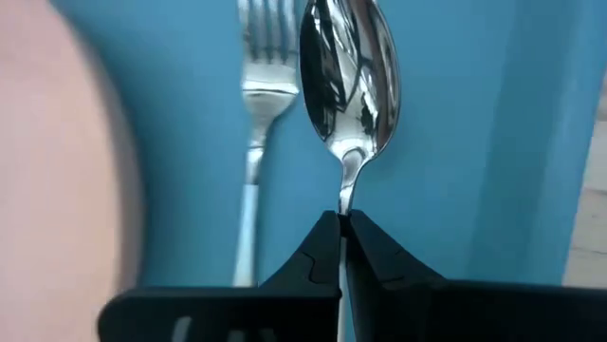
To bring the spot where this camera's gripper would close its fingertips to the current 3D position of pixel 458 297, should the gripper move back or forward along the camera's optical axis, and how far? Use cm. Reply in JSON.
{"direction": "back", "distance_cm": 7.3}

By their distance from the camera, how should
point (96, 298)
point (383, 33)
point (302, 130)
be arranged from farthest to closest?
point (96, 298) > point (302, 130) > point (383, 33)

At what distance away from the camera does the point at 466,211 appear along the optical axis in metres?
0.108

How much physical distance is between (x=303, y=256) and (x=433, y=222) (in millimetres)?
61

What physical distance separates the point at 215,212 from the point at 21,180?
0.114 metres

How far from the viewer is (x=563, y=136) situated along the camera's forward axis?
0.097 m

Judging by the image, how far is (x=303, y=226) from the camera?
4.89 inches

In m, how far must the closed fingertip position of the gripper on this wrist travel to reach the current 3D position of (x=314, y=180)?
0.023

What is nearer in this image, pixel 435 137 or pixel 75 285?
pixel 435 137

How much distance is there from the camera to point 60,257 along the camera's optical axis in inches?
6.07

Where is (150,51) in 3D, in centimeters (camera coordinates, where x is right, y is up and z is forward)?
(-7.2, 5.7, 14.3)

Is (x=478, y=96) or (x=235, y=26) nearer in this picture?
(x=478, y=96)

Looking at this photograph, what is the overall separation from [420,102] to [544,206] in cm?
5.2

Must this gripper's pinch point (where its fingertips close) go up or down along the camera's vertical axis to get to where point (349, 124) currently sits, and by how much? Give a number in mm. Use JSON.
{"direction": "up", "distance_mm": 34}

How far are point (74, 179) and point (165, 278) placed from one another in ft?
0.221

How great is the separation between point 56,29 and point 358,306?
0.150 meters

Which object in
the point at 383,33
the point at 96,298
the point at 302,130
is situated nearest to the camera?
the point at 383,33

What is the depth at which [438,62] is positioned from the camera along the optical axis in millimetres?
111

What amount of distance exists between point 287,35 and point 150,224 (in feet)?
0.339

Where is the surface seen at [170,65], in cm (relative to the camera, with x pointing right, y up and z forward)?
(-6.2, 5.0, 14.0)

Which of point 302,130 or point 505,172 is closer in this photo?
point 505,172

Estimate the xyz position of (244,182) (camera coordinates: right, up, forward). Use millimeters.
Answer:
(-26, -3, 130)

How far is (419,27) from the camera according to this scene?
11.3 cm

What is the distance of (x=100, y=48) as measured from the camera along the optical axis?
0.151 meters

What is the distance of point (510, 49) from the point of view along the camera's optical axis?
0.104 m

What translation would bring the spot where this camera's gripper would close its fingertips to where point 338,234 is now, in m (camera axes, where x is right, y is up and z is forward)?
(-0.002, 0.002, -0.024)

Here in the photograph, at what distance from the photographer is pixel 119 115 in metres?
0.123
